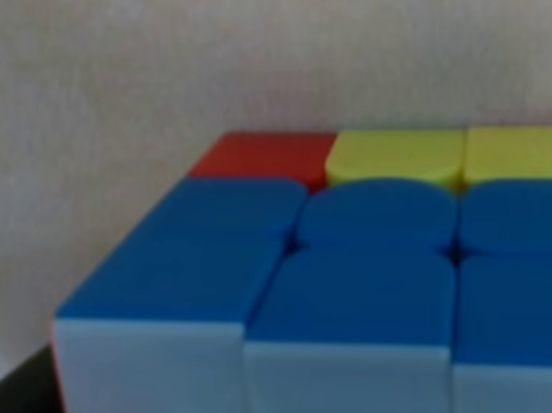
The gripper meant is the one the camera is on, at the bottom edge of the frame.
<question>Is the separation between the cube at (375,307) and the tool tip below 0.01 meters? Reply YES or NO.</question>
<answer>NO</answer>
